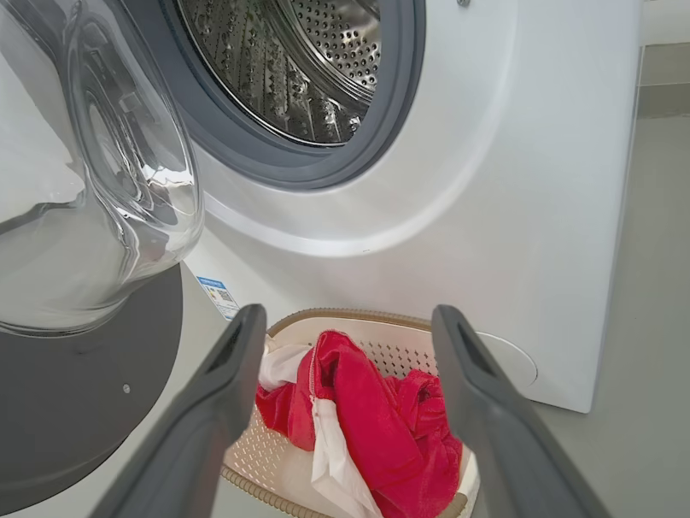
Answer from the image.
how far between point <663, 150> and point <646, 367>
Answer in inches. Around 22 inches.
Please report the distance between the lens and point <646, 367>. Answer in inches. Around 20 inches.
How far into the scene is point <319, 287>, counting from the camera in inches? Around 22 inches.
Could you estimate how far point <675, 87> is from the camera in inches? Around 36 inches.
Which object lies further away from the lens, point <66, 397> or point <663, 150>? Point <663, 150>.
How far is point <20, 375> from me, looking through this camera in inches? Around 9 inches.
